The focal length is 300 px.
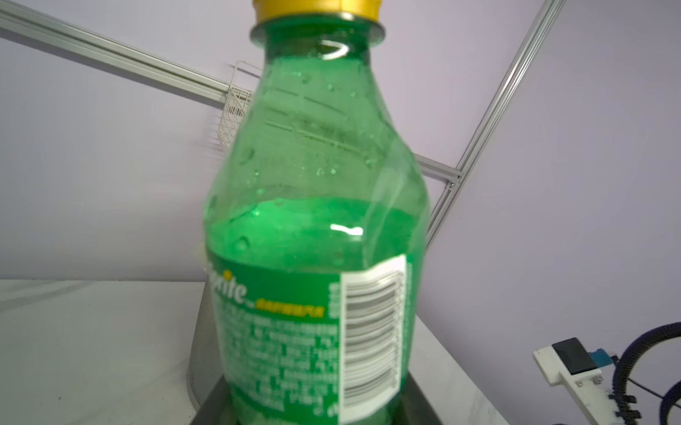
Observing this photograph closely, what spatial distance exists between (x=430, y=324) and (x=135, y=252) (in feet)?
2.719

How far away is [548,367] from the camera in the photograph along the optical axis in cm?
33.1

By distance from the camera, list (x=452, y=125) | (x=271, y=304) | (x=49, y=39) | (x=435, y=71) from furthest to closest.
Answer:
(x=452, y=125) → (x=435, y=71) → (x=49, y=39) → (x=271, y=304)

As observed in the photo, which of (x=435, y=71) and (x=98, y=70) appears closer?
(x=98, y=70)

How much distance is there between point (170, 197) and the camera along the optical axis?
21.97 inches

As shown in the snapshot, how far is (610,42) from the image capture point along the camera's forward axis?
2.288 ft

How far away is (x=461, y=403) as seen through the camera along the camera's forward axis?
26.99 inches

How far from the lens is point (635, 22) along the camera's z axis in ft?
2.199

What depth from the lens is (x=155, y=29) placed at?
432mm

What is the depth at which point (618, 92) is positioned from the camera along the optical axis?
0.679m

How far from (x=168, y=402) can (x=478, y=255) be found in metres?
0.789

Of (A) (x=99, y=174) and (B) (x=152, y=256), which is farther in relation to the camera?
(B) (x=152, y=256)

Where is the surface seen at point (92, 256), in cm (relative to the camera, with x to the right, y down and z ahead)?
(-47.1, 7.8, 53.4)

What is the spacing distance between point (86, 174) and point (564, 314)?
0.989 meters

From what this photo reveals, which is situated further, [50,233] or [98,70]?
[50,233]

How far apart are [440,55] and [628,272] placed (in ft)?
1.851

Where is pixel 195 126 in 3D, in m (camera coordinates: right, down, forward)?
(-0.265, -0.146, 0.523)

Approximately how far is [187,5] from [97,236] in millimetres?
410

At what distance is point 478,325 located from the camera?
0.851 meters

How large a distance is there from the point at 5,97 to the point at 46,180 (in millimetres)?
121

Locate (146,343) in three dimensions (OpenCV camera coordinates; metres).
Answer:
(-0.324, 0.203, 0.478)

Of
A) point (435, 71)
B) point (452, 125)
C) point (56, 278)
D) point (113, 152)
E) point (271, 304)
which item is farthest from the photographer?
point (452, 125)

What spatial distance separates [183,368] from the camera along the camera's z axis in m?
0.473
